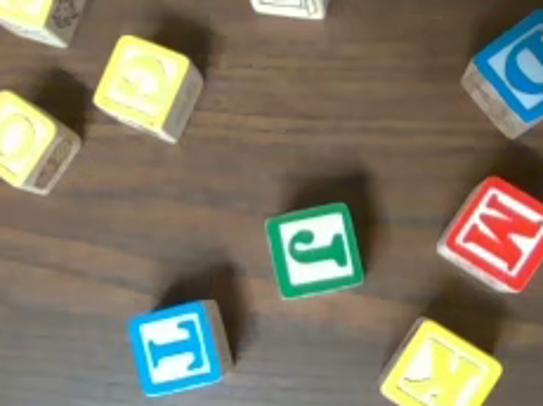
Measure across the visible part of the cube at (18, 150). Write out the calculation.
Physical span: about 3.1 cm
Edge pixels: (1, 178), (44, 113)
Apparent span = sqrt((44 - 1)^2 + (178 - 113)^2) = 78 px
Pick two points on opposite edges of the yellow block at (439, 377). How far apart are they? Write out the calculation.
Physical span: about 3.0 cm
Edge pixels: (400, 353), (480, 403)
Apparent span = sqrt((480 - 400)^2 + (403 - 353)^2) = 94 px
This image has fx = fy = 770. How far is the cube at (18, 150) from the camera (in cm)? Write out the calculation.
Depth = focal length * physical span / apparent span = 770 * 3.1 / 78 = 30.6 cm
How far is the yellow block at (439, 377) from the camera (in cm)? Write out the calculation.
Depth = focal length * physical span / apparent span = 770 * 3.0 / 94 = 24.6 cm
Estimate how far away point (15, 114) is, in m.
0.31
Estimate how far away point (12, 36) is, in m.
0.34
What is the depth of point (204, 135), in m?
0.32
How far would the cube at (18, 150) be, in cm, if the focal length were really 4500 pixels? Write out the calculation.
Depth = focal length * physical span / apparent span = 4500 * 3.1 / 78 = 178.8 cm
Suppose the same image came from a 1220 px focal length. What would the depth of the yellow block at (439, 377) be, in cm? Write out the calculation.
Depth = focal length * physical span / apparent span = 1220 * 3.0 / 94 = 38.9 cm
